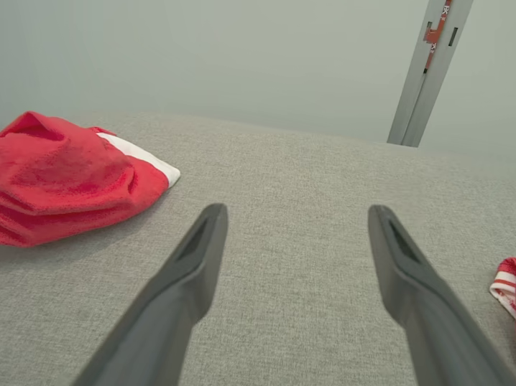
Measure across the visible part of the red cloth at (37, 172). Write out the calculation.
Physical size ≈ 8.9 cm
Edges: (21, 115), (56, 238)
Size in the image = √((56 - 21)² + (238 - 115)²) = 128 px
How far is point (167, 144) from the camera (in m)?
0.392
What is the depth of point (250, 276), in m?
0.246
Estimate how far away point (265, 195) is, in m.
0.325
